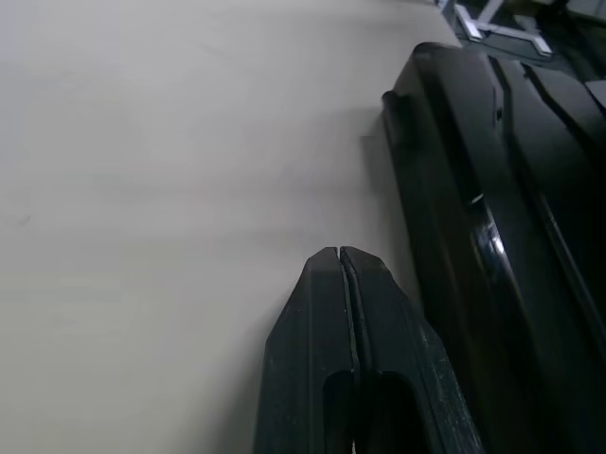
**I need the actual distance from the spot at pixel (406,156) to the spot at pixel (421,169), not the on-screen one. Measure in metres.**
Best guess: 0.009 m.

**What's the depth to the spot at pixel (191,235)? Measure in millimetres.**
About 110 mm.

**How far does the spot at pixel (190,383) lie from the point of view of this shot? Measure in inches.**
The spot at pixel (190,383) sits about 3.5 in away.

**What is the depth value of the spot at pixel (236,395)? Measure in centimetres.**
Estimated at 8.9 cm.

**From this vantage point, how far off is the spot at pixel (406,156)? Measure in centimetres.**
Looks like 12.6 cm.

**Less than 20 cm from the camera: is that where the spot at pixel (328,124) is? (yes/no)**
Yes

